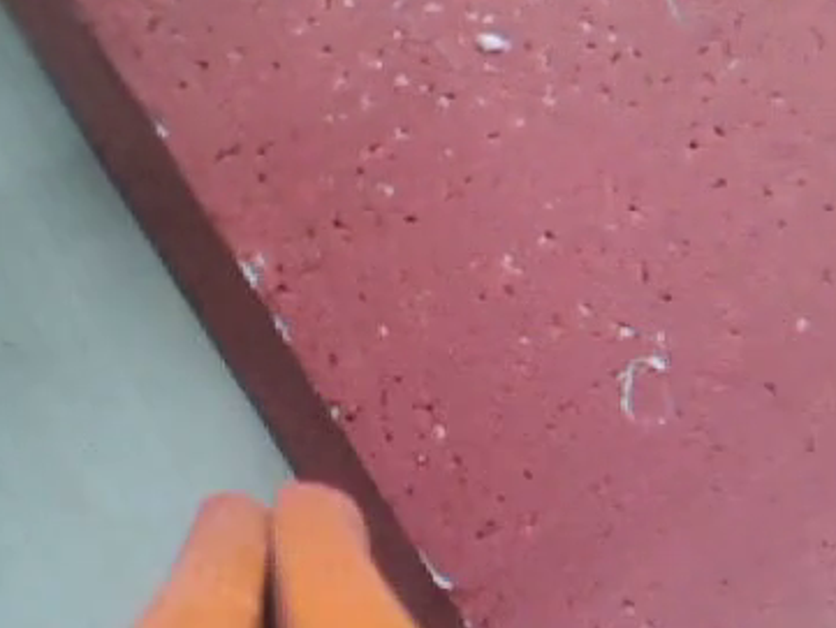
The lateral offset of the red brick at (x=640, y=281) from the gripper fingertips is 5.7 centimeters right.
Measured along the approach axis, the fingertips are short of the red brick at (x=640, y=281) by 6.2 centimeters.
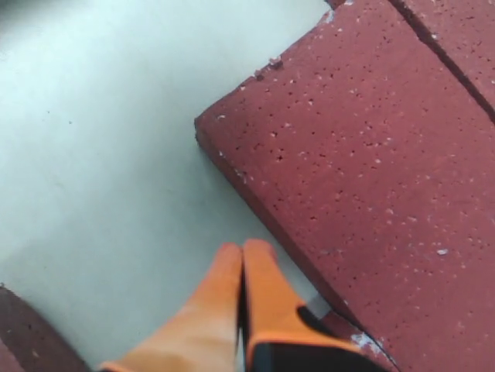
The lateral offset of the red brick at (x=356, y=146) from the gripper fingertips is 5.5 centimeters right.
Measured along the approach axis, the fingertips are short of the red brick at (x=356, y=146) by 7.5 centimeters.
